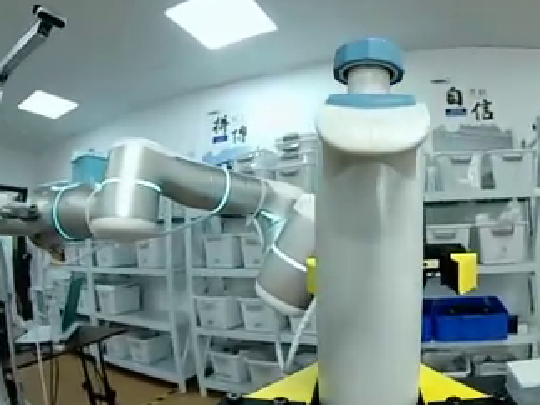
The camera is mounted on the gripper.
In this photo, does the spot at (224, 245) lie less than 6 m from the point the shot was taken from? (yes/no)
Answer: Yes.
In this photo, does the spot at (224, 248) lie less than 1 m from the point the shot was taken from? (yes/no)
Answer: No.
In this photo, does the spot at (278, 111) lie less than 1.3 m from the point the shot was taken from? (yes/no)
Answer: No.
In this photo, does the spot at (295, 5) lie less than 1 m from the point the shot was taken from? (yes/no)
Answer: No.
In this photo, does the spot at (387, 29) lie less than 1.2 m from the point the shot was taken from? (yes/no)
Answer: No.
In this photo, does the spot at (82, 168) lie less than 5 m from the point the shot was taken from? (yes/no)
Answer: Yes.
